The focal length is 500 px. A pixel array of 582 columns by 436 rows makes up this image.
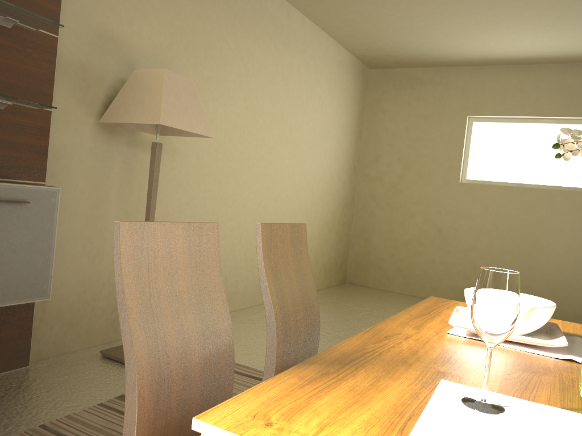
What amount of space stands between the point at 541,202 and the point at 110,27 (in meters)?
5.03

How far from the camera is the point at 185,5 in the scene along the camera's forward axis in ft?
12.0

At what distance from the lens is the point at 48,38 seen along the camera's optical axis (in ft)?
8.94

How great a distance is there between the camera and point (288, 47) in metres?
5.00

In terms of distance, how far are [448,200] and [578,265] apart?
5.33 feet

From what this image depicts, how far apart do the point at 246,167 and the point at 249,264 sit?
0.93 meters

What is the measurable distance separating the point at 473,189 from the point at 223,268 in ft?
11.5

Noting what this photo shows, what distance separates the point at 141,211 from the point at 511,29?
156 inches

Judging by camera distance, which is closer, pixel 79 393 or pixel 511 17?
pixel 79 393

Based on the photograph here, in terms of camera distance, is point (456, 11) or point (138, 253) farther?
point (456, 11)

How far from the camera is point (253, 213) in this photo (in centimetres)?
479

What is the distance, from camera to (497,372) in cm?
106

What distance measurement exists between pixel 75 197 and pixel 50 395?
115 centimetres

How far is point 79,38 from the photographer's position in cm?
294

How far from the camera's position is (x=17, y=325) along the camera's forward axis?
276cm

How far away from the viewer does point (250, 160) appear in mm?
4635

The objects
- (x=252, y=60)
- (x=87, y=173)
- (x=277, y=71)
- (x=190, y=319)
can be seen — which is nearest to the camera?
(x=190, y=319)

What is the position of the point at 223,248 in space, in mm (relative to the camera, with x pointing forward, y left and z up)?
(4417, 595, -266)

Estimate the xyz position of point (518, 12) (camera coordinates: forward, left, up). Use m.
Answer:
(4.55, -2.05, 1.86)

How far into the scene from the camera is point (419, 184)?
6.60m

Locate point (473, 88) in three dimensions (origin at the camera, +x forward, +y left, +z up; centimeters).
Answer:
(630, -228, 162)

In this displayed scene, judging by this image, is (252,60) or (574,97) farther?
(574,97)

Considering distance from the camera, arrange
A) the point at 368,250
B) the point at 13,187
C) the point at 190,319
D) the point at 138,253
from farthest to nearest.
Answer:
the point at 368,250 → the point at 13,187 → the point at 190,319 → the point at 138,253
